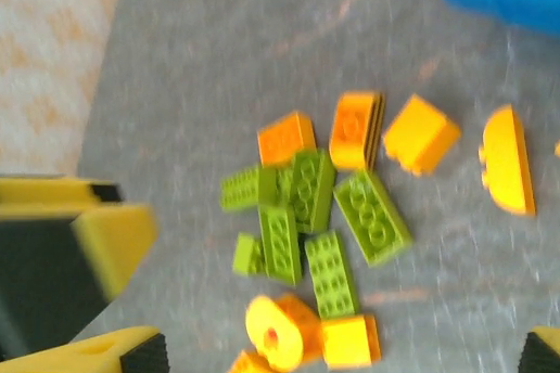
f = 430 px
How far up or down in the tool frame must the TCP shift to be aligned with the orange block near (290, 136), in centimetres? Shift 4.8 cm down.
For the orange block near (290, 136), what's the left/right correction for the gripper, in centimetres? Around 4.5 cm to the left.
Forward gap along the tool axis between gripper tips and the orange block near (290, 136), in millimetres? About 278 mm.
